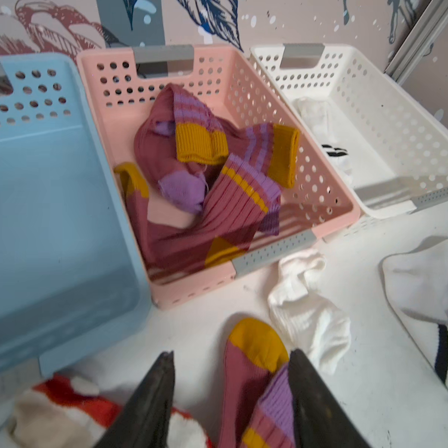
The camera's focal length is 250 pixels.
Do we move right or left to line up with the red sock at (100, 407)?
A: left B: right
A
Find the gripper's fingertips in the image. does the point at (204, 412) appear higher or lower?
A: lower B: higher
A
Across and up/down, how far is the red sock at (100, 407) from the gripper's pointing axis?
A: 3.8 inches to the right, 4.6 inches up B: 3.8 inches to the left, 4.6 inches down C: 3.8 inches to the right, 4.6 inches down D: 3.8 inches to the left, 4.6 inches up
B
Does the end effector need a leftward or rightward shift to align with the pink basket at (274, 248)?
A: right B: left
A
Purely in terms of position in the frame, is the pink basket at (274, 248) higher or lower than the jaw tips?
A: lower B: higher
B
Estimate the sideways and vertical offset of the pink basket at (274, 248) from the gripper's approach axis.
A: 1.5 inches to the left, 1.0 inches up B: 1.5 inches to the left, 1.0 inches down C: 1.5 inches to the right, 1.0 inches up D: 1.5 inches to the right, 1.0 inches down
D
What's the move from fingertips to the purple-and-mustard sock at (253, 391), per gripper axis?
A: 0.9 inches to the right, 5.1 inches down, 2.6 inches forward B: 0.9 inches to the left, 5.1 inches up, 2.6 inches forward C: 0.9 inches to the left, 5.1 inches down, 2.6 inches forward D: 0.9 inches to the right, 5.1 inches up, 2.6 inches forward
A
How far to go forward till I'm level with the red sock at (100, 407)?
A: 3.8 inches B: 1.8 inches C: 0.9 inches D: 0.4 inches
B
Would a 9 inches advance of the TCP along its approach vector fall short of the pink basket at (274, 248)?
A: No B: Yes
A
